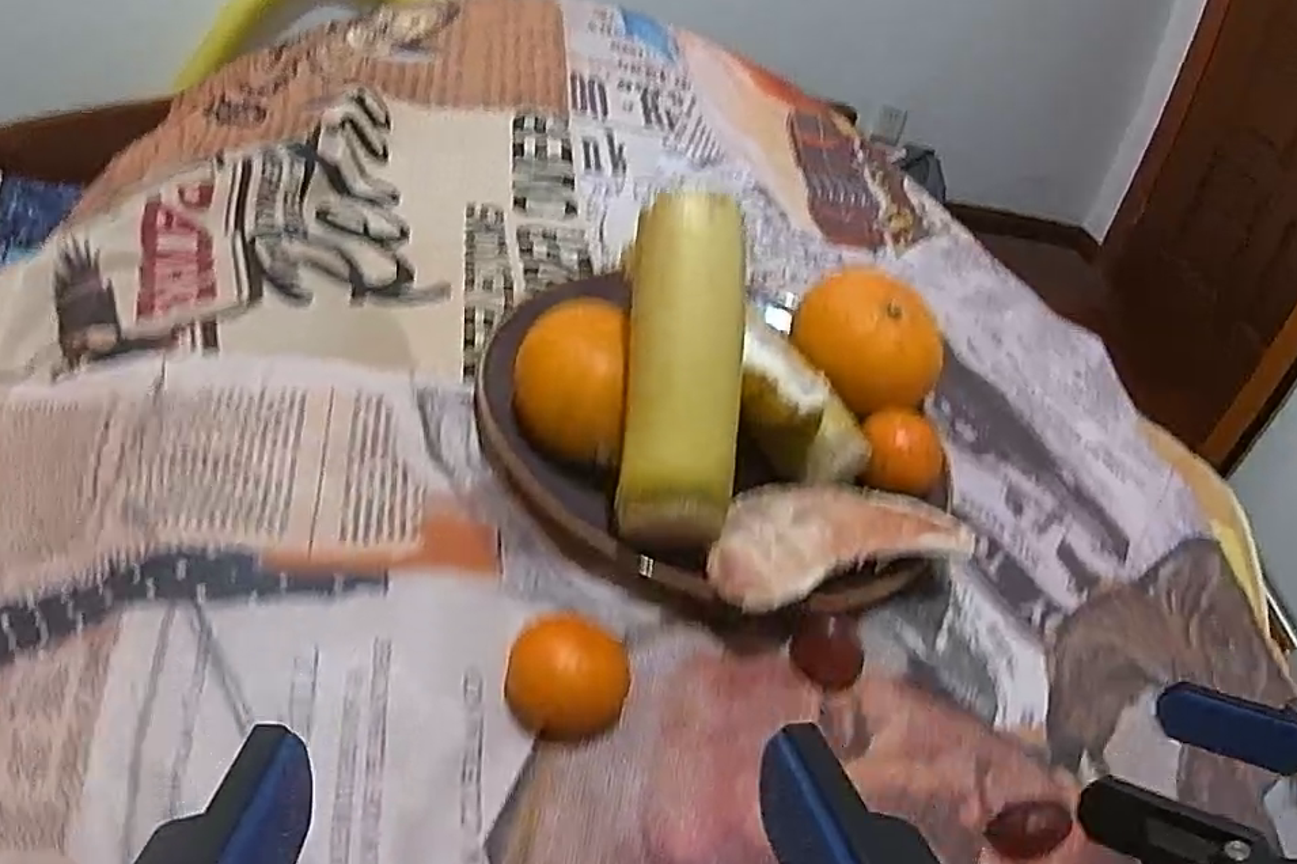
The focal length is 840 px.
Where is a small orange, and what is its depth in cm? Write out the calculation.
Pixel: (565, 675)
Endpoints: (558, 740), (576, 614)
Apparent span = √((576 − 558)² + (740 − 614)²) = 127 px
Real span ≈ 3.5 cm
Distance from the camera = focal length × real span / apparent span = 840 × 3.5 / 127 = 23.1 cm
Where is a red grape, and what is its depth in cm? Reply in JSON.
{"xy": [829, 651], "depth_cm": 25.1}
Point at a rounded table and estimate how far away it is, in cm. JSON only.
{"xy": [266, 465], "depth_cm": 28.1}
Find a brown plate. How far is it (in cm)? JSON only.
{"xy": [538, 478], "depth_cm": 28.7}
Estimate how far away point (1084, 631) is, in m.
0.283
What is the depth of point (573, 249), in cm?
46.2
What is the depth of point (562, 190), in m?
0.516
